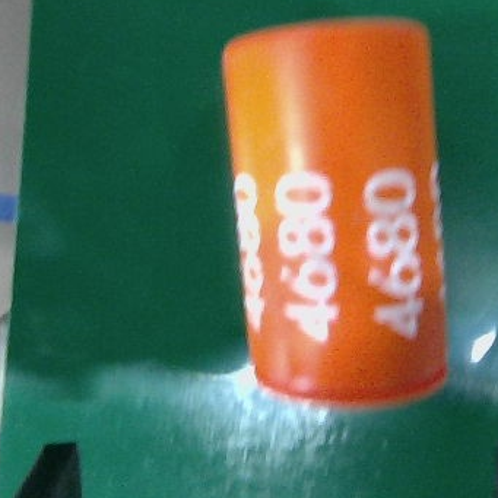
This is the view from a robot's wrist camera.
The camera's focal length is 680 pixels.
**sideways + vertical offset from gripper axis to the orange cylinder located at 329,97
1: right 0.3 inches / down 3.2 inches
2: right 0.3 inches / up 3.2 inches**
2: right 0.3 inches / up 3.2 inches

